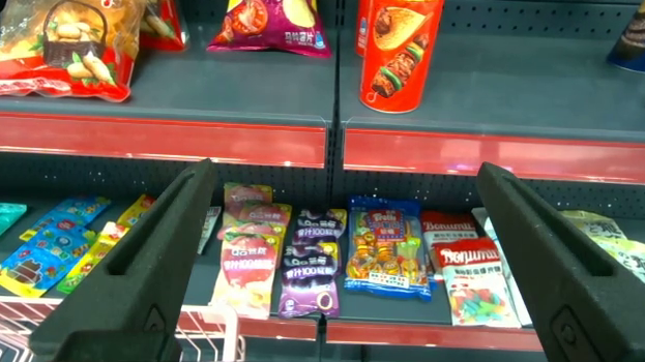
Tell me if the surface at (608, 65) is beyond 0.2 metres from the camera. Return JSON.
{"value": true}
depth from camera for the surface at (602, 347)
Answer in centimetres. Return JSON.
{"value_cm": 6.9}
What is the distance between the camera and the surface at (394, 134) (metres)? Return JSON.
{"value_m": 0.324}
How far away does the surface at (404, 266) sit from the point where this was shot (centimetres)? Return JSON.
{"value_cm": 65.1}
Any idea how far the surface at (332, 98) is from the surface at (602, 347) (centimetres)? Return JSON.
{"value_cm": 32.9}
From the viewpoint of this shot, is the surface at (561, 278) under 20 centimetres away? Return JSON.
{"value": true}
